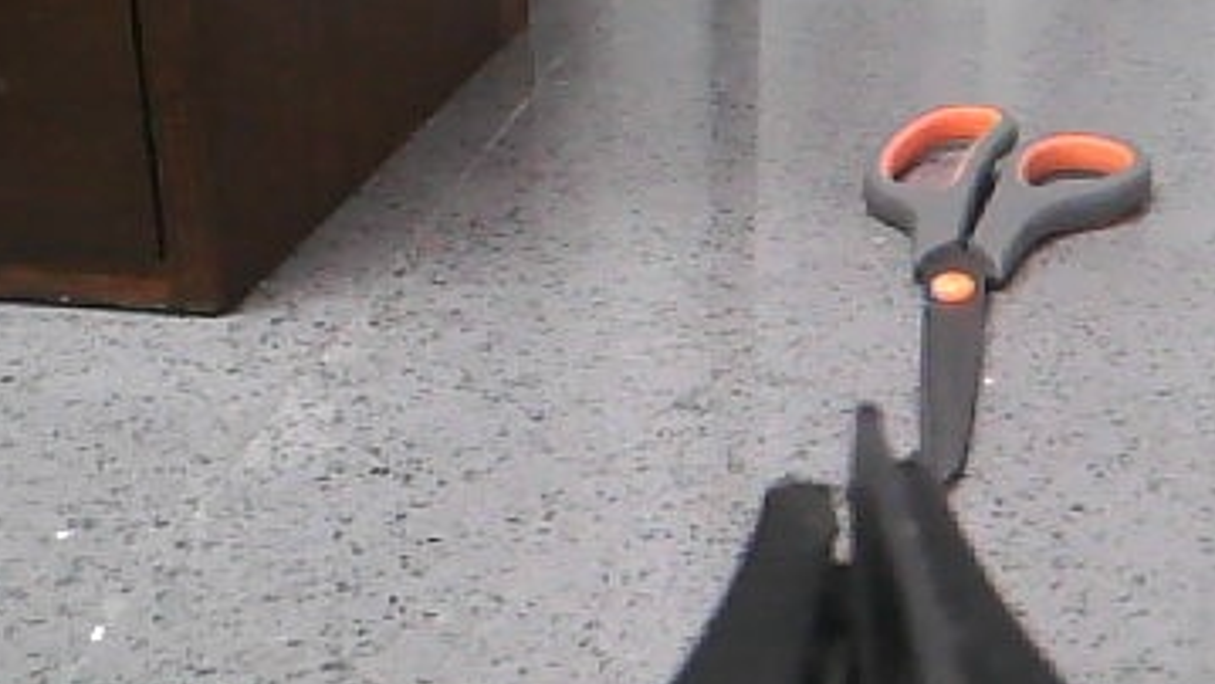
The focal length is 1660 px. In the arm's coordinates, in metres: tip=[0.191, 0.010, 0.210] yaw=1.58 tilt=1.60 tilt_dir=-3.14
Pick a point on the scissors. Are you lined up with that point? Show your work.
Scissors: at (983, 221)
Going straight down, the gripper lands: below the picture
Error right in the picture ≈ 0.034 m
Error up in the picture ≈ 0.305 m
Picture right, in the arm's axes = (cos(yaw), sin(yaw)) = (cos(1.58), sin(1.58)) = (-0.009, 1.000)
Picture up, in the arm's axes = (-sin(yaw), cos(yaw)) = (-1.000, -0.009)
Move = error right × picture right + error up × picture up = 0.034 × (-0.009, 1.000) + 0.305 × (-1.000, -0.009) = (-0.305, 0.031) m
New position = tip + move = (0.191, 0.010) + (-0.305, 0.031) = (-0.114, 0.041) m
Length of the move = √((-0.305)² + 0.031²) = 0.307 m
Lined up (within 0.02 m)? 0.307 ≥ 0.02, so no
